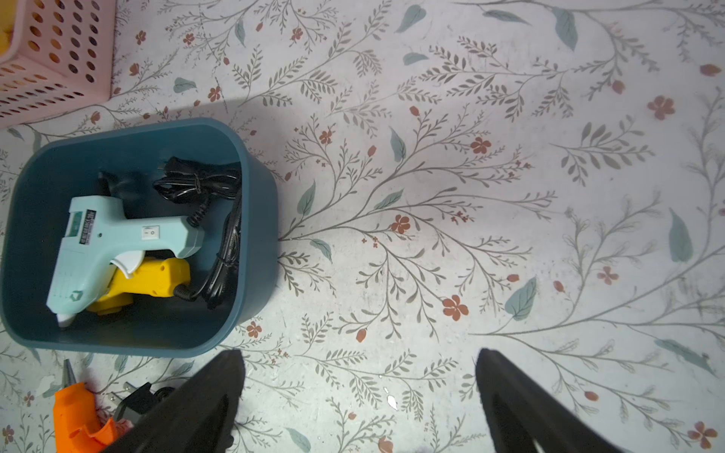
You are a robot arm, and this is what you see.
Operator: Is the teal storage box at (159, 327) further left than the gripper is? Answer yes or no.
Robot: Yes
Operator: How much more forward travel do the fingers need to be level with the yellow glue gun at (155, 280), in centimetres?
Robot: Roughly 11.8 centimeters
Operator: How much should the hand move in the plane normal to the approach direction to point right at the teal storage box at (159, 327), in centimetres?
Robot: Left by 17.7 centimeters, down by 8.9 centimeters
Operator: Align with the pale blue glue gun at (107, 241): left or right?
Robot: Left
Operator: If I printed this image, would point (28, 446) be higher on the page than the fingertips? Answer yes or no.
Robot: No
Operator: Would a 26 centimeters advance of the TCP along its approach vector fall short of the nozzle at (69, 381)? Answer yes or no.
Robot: No
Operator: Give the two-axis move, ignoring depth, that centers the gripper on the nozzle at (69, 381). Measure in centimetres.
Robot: Left by 31.7 centimeters, down by 18.0 centimeters
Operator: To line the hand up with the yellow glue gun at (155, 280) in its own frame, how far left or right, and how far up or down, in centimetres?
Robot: Left by 18.7 centimeters, down by 5.9 centimeters
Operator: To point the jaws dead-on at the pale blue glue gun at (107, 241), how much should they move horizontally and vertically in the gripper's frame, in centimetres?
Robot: Left by 22.2 centimeters, down by 2.5 centimeters
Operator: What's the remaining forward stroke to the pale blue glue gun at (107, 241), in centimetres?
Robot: Roughly 12.5 centimeters
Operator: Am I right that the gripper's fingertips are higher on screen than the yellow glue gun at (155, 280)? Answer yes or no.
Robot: No
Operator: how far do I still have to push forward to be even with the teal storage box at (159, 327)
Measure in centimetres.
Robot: Roughly 9.6 centimeters
